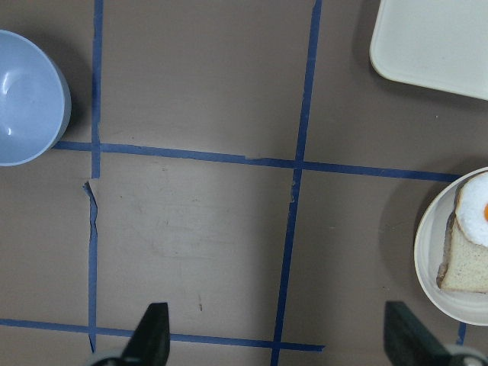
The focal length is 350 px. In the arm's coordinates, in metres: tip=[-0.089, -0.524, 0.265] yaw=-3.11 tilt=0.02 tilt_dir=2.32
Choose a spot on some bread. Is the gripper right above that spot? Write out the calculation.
Bread: at (463, 268)
Where the gripper would land: (255, 203)
Offset right in the picture: about 0.249 m
Offset up in the picture: about -0.084 m
Picture right, in the arm's axes = (cos(yaw), sin(yaw)) = (cos(-3.11), sin(-3.11)) = (-1.000, -0.032)
Picture up, in the arm's axes = (-sin(yaw), cos(yaw)) = (0.032, -1.000)
Move = offset right * picture right + offset up * picture up = 0.249 * (-1.000, -0.032) + (-0.084) * (0.032, -1.000) = (-0.252, 0.076) m
New position = tip + move = (-0.089, -0.524) + (-0.252, 0.076) = (-0.341, -0.448) m
Distance to move = sqrt((-0.252)^2 + 0.076^2) = 0.263 m
Lined up (within 0.02 m)? 0.263 >= 0.02, so no
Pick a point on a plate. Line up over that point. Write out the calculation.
Plate: at (465, 306)
Where the gripper would land: (255, 203)
Offset right in the picture: about 0.261 m
Offset up in the picture: about -0.136 m
Picture right, in the arm's axes = (cos(yaw), sin(yaw)) = (cos(-3.11), sin(-3.11)) = (-1.000, -0.032)
Picture up, in the arm's axes = (-sin(yaw), cos(yaw)) = (0.032, -1.000)
Move = offset right * picture right + offset up * picture up = 0.261 * (-1.000, -0.032) + (-0.136) * (0.032, -1.000) = (-0.265, 0.128) m
New position = tip + move = (-0.089, -0.524) + (-0.265, 0.128) = (-0.354, -0.396) m
Distance to move = sqrt((-0.265)^2 + 0.128^2) = 0.294 m
Lined up to begin with (within 0.02 m)? 0.294 >= 0.02, so no
